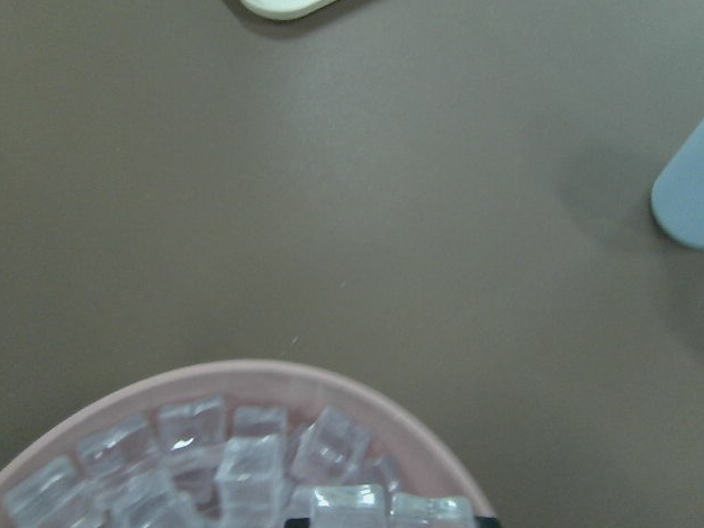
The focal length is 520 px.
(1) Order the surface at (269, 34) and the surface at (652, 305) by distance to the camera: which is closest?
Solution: the surface at (652, 305)
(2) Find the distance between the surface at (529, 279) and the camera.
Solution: 12.4 inches
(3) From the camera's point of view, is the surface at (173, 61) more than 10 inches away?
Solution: yes
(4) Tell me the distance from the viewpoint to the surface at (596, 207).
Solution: 13.3 inches
